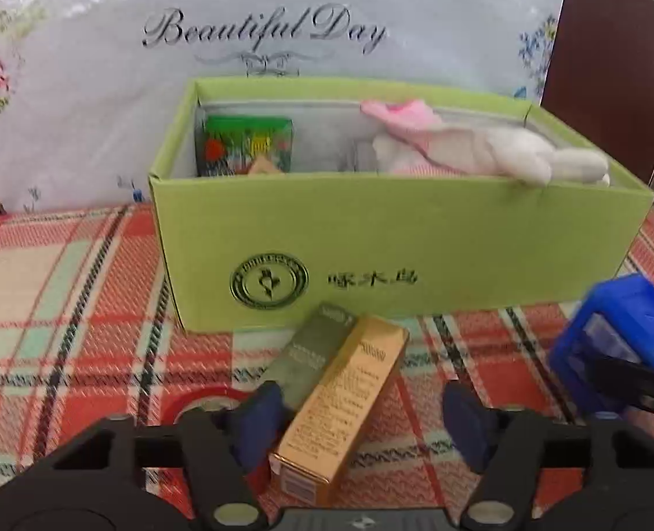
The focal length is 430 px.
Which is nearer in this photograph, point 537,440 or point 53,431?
point 537,440

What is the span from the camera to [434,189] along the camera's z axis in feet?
0.58

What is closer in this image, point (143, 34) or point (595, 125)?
point (143, 34)

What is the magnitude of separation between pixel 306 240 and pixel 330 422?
0.249ft

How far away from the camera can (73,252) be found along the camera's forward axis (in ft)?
0.82

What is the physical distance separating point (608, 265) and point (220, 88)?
0.29m

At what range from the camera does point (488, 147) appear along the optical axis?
20.3 cm

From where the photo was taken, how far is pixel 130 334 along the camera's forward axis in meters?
0.20

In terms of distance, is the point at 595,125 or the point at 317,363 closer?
the point at 317,363

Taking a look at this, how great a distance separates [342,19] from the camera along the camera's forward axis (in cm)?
26.7

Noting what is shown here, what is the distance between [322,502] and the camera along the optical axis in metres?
0.14

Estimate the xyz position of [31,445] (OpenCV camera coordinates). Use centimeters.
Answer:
(-13.5, 7.8, 14.7)

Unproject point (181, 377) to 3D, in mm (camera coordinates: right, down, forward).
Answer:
(-68, 51, 187)

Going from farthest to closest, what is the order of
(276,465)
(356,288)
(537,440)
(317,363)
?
(356,288) → (317,363) → (276,465) → (537,440)

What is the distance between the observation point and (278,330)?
214 millimetres

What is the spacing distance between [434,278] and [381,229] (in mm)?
46

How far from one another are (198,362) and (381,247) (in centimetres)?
10.1

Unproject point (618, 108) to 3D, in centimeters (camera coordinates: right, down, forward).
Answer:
(28.9, -16.4, 34.0)

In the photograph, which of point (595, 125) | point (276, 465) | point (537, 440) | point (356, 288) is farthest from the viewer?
point (595, 125)

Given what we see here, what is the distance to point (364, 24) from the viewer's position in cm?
27.1

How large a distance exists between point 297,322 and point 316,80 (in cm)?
17.5

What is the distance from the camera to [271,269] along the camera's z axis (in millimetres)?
189

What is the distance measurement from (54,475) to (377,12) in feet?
1.02
